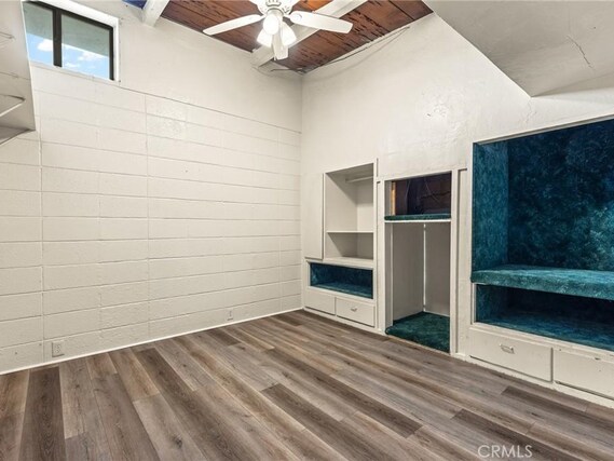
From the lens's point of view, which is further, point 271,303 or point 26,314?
point 271,303

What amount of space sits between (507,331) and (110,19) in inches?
183

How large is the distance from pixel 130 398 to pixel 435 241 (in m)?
3.50

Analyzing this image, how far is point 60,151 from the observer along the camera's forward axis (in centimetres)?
272

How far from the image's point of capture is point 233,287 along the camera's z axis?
152 inches

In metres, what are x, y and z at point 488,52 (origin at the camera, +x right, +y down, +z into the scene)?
(1.08, -1.06, 1.83)

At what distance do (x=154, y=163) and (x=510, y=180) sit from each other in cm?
373

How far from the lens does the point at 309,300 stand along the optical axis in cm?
439

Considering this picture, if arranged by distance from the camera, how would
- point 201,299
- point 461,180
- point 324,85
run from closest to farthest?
point 461,180 < point 201,299 < point 324,85

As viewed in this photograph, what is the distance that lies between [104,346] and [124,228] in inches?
46.1

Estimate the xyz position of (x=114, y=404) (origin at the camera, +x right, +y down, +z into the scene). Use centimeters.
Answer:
(-132, 120, 207)

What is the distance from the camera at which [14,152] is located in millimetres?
2515

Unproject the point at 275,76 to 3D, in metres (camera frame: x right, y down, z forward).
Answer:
(-0.44, -2.17, 4.25)

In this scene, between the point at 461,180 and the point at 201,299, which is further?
the point at 201,299

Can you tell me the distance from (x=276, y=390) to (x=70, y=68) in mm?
3451

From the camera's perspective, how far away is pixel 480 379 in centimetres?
241

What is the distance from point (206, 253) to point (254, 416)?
211cm

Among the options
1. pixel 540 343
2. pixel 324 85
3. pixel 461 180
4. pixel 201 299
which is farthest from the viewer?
pixel 324 85

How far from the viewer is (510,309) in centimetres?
306

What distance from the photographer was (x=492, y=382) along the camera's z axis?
7.74 ft

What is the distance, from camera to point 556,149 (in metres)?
2.87

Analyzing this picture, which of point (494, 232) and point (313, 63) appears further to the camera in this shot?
point (313, 63)

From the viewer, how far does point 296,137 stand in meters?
4.51
